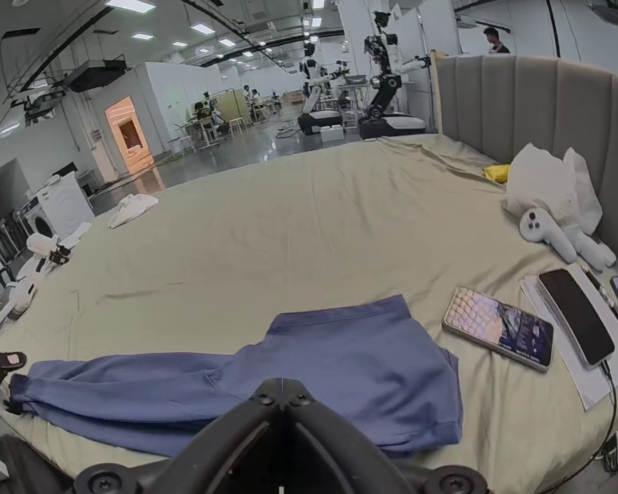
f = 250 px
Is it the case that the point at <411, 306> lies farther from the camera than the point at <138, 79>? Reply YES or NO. NO
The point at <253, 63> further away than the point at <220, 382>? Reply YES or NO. YES
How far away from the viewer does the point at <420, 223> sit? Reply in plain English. 448 mm.
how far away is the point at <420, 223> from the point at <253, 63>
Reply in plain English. Looks like 7580 mm.
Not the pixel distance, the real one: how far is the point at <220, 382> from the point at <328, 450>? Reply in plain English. I'd say 199 mm.
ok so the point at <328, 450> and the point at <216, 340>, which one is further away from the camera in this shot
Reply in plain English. The point at <216, 340> is further.
